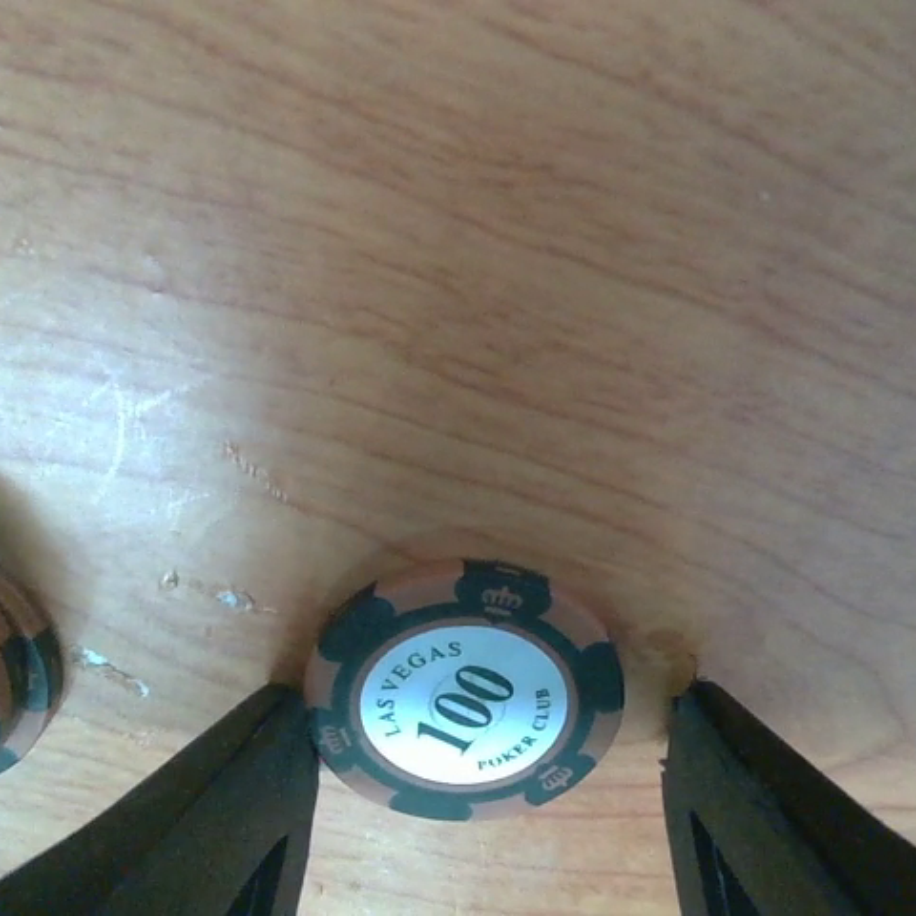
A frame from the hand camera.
The width across the token seen at (x=464, y=686) works out to 3.8 cm.
